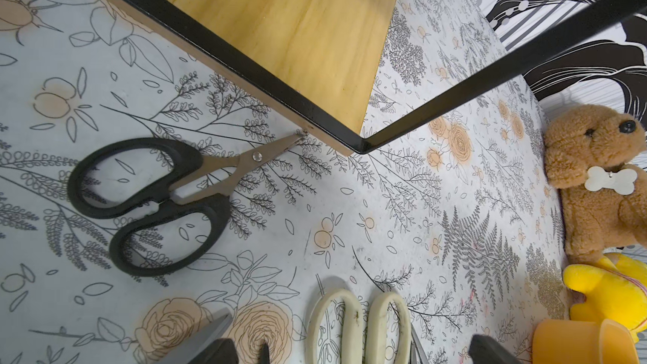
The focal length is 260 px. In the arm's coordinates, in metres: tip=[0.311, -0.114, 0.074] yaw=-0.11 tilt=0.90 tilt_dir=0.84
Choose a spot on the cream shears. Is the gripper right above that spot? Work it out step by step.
Cream shears: at (355, 354)
Spot straight below the gripper: (281, 319)
Offset right in the picture ≈ 0.045 m
Offset up in the picture ≈ -0.022 m
Picture right, in the arm's axes = (cos(yaw), sin(yaw)) = (cos(-0.11), sin(-0.11)) = (0.994, -0.110)
Picture up, in the arm's axes = (-sin(yaw), cos(yaw)) = (0.110, 0.994)
Move = offset right * picture right + offset up * picture up = 0.045 * (0.994, -0.110) + (-0.022) * (0.110, 0.994) = (0.042, -0.027) m
Target = tip + move = (0.311, -0.114) + (0.042, -0.027) = (0.353, -0.141) m
Distance to move = sqrt(0.042^2 + (-0.027)^2) = 0.050 m
Lined up (within 0.02 m)? 0.050 >= 0.02, so no
